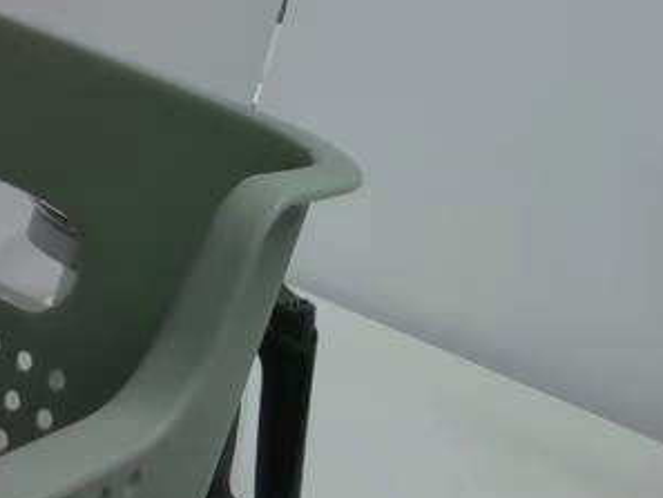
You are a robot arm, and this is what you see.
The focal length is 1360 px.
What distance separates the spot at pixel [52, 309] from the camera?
0.315m
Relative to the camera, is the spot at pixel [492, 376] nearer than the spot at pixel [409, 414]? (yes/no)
no
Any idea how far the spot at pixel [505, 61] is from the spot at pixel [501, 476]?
0.296m
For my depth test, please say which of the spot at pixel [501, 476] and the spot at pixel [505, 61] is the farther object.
the spot at pixel [505, 61]
